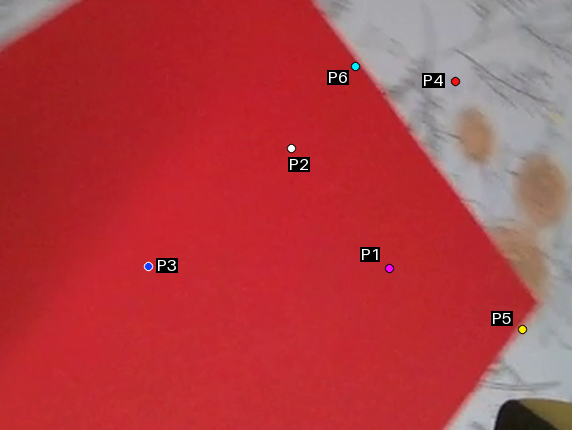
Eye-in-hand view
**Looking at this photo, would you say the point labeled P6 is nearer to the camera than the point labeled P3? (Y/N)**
N.

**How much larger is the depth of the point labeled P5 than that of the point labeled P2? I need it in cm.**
4.0 centimetres.

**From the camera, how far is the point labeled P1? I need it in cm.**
25.8 centimetres.

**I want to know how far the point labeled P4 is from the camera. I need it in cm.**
28.8 centimetres.

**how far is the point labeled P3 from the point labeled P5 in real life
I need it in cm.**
15.4 centimetres.

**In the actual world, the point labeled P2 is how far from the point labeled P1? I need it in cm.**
5.6 centimetres.

